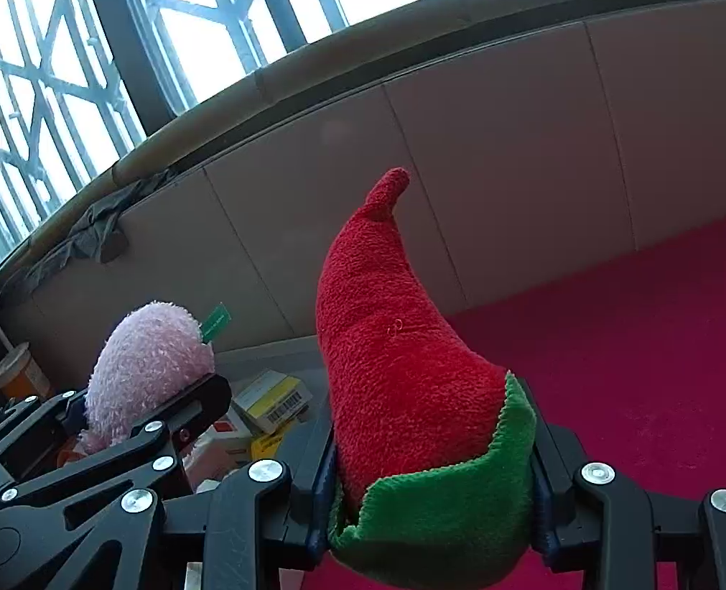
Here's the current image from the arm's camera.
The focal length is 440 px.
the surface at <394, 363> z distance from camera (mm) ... 95
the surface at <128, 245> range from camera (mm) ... 468
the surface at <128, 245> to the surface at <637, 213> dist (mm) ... 566
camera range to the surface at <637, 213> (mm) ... 385
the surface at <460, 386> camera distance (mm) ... 88
